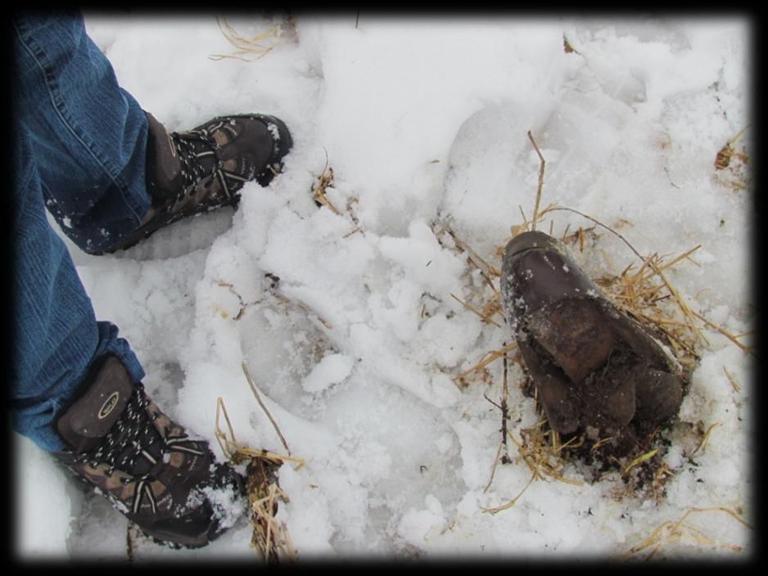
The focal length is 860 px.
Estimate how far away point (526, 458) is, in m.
1.08
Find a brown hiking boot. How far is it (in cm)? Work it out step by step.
Position in the image: (581, 343)
Endpoints: (506, 246), (647, 423)
Size in pixels = √((647 - 506)² + (423 - 246)²) = 226 px
Real size ≈ 26.7 cm
Distance = focal length · real size / size in pixels = 860 · 26.7 / 226 = 101.6 cm
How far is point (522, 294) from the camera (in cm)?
103.2
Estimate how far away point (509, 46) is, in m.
1.14
